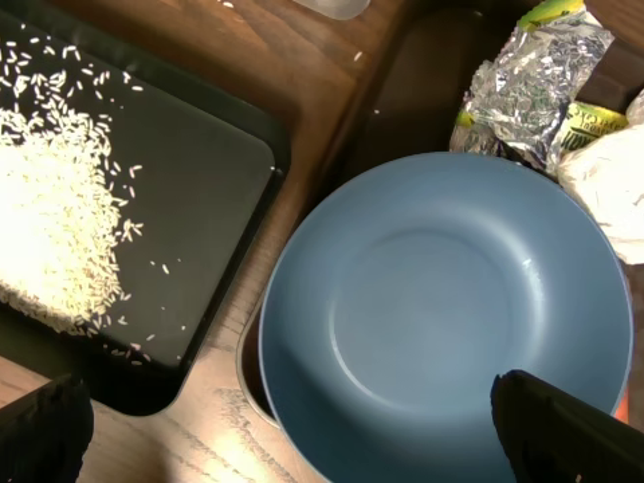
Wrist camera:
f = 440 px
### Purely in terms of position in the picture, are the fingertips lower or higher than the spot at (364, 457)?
higher

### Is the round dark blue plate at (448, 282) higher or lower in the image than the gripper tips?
higher

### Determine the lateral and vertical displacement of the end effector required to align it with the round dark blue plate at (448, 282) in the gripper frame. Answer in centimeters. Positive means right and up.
(10.2, -7.2)

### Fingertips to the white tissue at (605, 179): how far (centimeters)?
24.3

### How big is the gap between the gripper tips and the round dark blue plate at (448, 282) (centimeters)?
20.9

